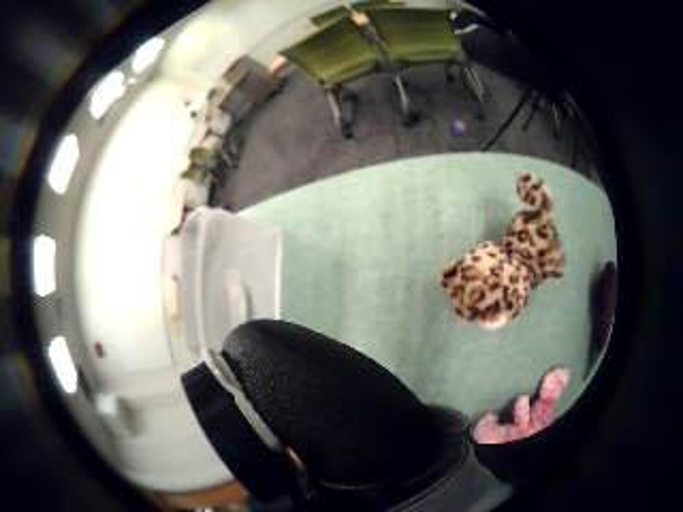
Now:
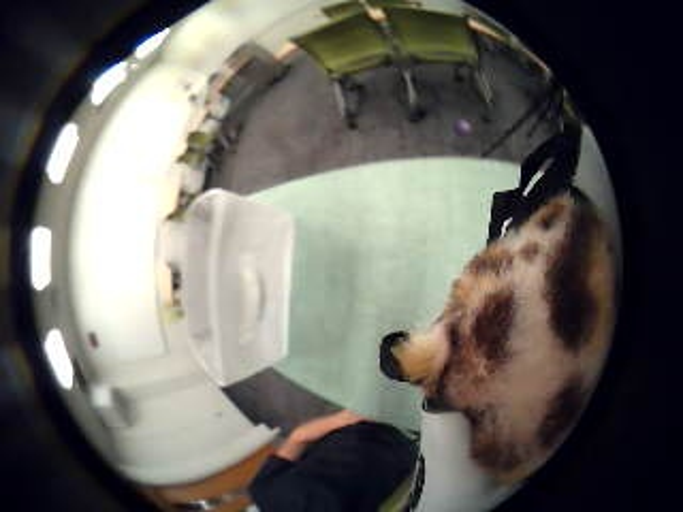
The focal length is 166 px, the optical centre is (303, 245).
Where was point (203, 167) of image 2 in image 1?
[207, 183]
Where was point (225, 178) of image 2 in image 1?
[228, 193]
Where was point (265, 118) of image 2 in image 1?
[264, 133]
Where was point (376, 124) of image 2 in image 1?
[372, 132]
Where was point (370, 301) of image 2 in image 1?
[358, 316]
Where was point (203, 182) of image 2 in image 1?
[207, 198]
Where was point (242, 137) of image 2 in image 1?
[243, 153]
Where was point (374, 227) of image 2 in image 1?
[359, 237]
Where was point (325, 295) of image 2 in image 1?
[313, 309]
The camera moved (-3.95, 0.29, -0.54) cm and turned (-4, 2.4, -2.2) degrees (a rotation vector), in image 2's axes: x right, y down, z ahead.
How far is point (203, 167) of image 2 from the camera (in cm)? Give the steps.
In image 1: (207, 183)
Lens distortion: too large to triangulate
Depth by eye ≈ 238.2 cm
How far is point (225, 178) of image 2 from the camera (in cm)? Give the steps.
In image 1: (228, 193)
Lens distortion: too large to triangulate
Depth by eye ≈ 207.8 cm
